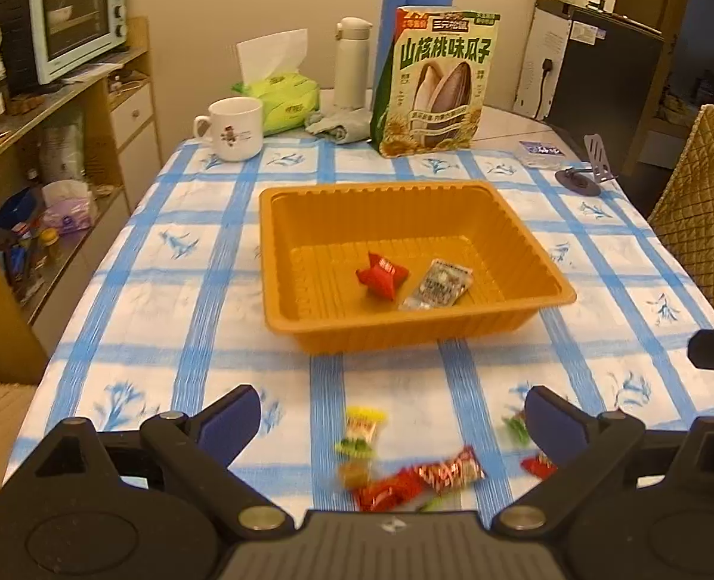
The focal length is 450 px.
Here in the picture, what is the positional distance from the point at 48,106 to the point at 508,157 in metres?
0.991

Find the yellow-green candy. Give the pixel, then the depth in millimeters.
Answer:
(362,427), 327 millimeters

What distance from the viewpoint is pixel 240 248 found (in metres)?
0.499

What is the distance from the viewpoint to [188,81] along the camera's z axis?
50.85 inches

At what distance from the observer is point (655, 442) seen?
2.93 inches

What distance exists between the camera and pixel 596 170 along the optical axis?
648 mm

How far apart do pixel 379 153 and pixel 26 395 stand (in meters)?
0.807

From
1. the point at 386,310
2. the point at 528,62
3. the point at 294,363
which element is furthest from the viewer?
the point at 528,62

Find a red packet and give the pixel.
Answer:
(381, 275)

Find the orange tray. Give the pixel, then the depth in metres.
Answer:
(308, 323), 0.333 metres

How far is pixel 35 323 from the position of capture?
0.798 metres

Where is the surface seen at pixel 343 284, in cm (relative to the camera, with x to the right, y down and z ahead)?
(-1.4, -0.6, 46.2)

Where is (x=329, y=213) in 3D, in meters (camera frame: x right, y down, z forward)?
(-0.031, -0.086, 0.492)

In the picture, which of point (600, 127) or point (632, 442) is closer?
point (632, 442)

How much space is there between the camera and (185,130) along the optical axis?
1.408 m

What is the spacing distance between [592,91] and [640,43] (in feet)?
0.681

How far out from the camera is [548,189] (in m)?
0.669

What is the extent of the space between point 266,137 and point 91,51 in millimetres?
770

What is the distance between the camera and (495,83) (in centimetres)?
128.5

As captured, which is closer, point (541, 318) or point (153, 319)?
point (153, 319)
